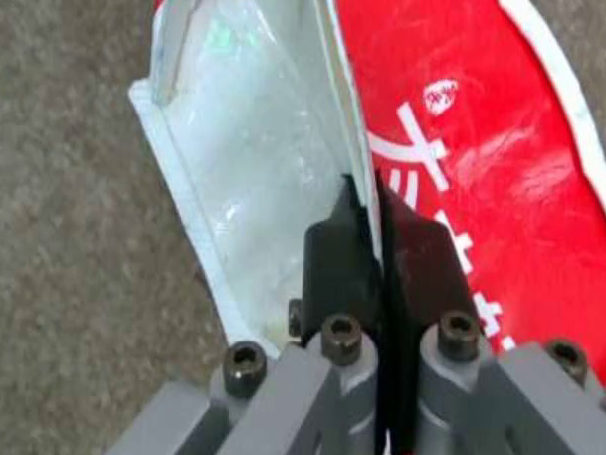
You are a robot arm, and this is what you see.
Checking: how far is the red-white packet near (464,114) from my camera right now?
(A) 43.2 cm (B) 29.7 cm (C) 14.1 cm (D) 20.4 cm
C

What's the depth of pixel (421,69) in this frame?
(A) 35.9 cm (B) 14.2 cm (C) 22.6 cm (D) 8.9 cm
B

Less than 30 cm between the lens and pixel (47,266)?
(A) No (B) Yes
B

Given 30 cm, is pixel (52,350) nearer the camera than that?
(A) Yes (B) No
A

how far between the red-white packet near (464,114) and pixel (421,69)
1.6 cm.

